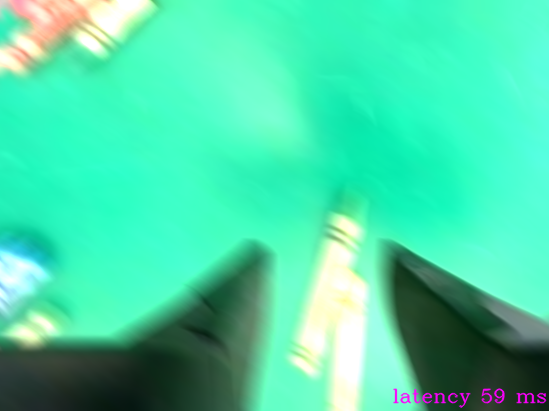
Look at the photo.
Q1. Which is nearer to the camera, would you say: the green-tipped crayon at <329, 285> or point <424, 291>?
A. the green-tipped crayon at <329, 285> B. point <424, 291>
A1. B.

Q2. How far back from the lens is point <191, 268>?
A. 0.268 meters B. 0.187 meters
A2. B.

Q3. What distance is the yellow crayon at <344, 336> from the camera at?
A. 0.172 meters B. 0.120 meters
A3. A.

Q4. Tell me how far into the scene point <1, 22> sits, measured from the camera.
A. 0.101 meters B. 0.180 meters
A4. B.

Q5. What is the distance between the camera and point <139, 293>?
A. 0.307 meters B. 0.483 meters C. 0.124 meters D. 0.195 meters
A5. D.

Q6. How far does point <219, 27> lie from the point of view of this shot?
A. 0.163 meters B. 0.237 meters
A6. A.

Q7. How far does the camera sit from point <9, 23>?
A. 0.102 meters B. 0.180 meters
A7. B.

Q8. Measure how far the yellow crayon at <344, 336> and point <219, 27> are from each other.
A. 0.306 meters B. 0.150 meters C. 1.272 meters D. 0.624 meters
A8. B.

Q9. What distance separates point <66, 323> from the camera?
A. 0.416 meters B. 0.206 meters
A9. B.

